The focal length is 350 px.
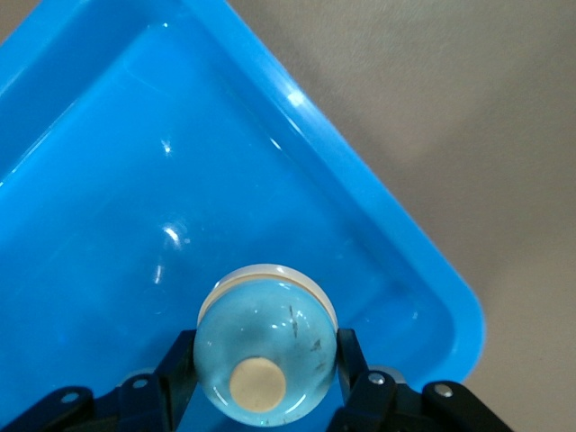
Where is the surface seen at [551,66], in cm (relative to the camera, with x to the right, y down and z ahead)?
(13.6, -7.9, 18.0)

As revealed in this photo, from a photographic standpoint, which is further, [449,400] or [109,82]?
[109,82]

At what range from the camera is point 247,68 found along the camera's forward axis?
0.156 m

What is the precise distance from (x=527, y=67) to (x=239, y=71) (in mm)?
149

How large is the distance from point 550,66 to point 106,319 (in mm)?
283

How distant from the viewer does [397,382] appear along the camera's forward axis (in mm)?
123

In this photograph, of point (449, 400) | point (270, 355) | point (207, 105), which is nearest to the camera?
point (449, 400)

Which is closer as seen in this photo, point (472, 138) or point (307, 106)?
point (307, 106)

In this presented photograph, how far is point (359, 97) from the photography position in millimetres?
185

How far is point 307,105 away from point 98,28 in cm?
10.7

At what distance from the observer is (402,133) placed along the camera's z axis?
188mm

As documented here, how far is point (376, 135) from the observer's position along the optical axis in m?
0.188

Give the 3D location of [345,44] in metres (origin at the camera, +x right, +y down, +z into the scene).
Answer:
(0.029, -0.091, 0.182)

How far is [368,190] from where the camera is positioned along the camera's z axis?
0.529 ft

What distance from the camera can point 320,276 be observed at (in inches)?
7.76

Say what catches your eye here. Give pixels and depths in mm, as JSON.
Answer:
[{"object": "bell", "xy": [265, 347], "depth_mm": 121}]

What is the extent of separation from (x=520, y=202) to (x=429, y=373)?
0.105 metres

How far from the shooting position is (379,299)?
0.649 ft
